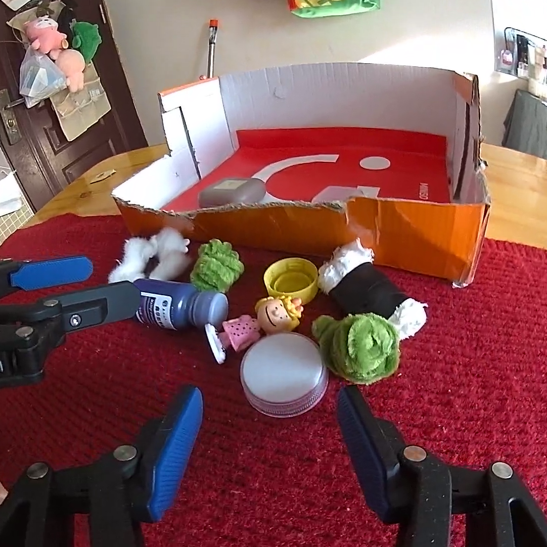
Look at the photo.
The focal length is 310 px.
Q: the depth at the purple bottle?
A: 16.1 centimetres
Q: Set the gripper width for the white round lid: how wide is it?
A: 3.6 centimetres
Q: i need the depth for the white round lid
A: 13.4 centimetres
Q: Checking: how far is the purple bottle at 173,306 from the red knitted cloth at 512,372?
A: 17.8 centimetres
